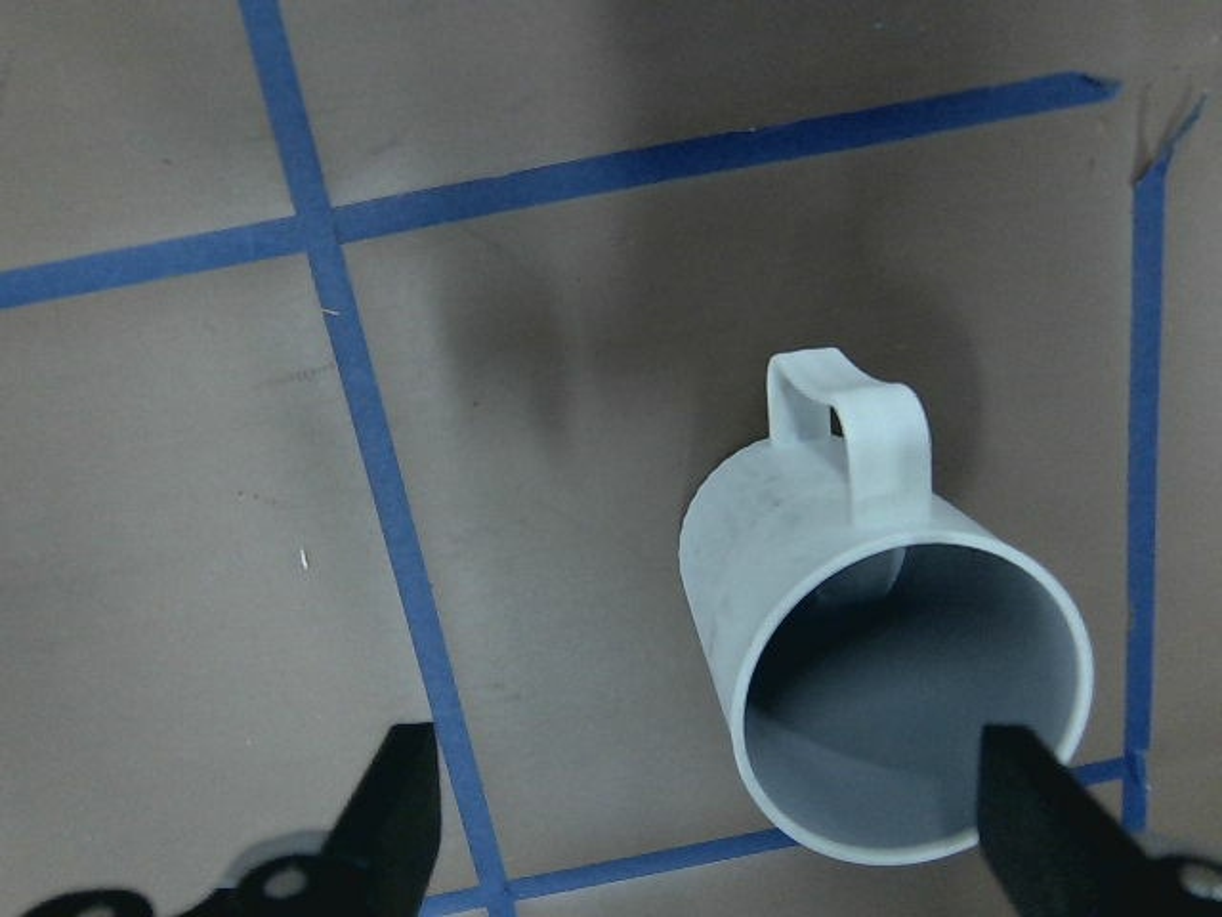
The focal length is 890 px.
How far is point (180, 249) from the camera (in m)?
0.243
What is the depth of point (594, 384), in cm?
26.5
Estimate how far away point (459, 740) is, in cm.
30.2
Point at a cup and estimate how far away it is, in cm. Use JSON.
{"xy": [871, 629], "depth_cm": 28.7}
